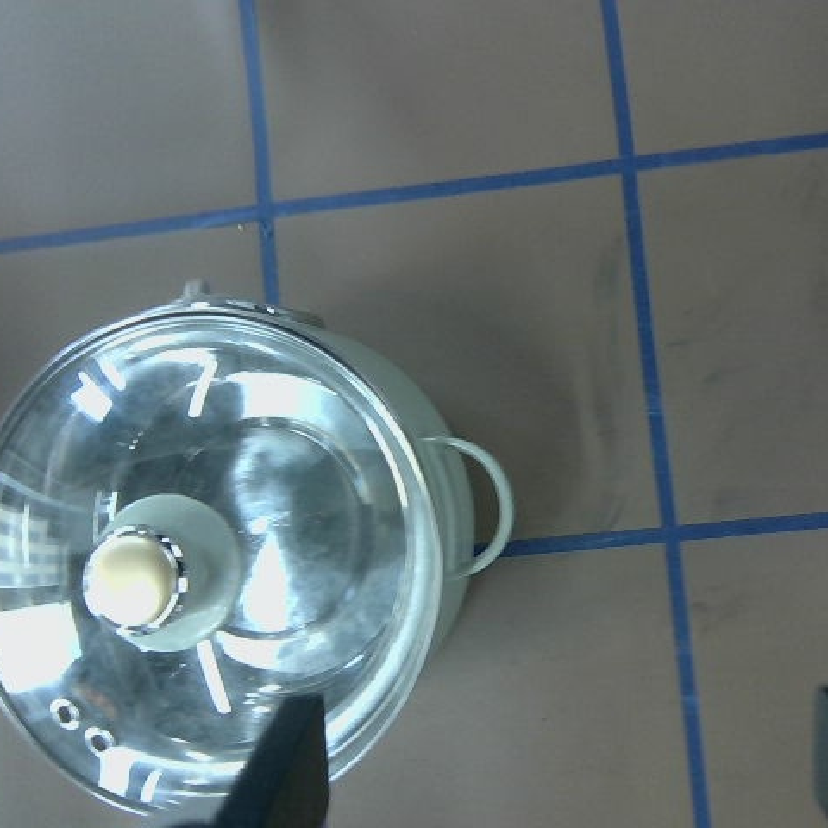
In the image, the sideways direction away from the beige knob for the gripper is right.
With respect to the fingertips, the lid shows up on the left side of the frame.
